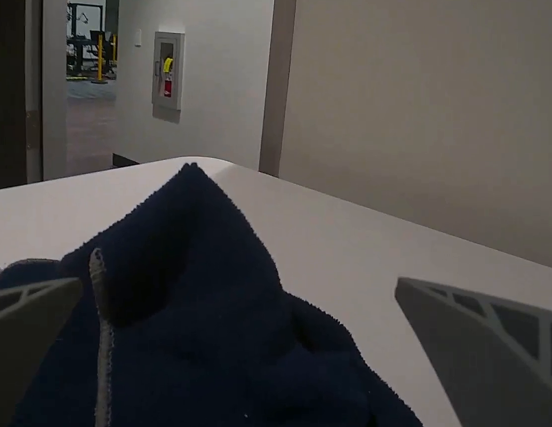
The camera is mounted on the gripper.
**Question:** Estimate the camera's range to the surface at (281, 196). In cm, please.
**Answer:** Around 51.8 cm

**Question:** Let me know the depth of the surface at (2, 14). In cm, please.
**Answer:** Around 108.2 cm

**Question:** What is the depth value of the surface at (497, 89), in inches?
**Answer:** Around 19.2 in

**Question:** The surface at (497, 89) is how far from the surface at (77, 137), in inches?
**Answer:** Around 145.6 in

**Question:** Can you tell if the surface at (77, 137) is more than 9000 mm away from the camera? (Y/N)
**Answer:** N

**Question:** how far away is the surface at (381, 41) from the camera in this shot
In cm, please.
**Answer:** Around 55.1 cm

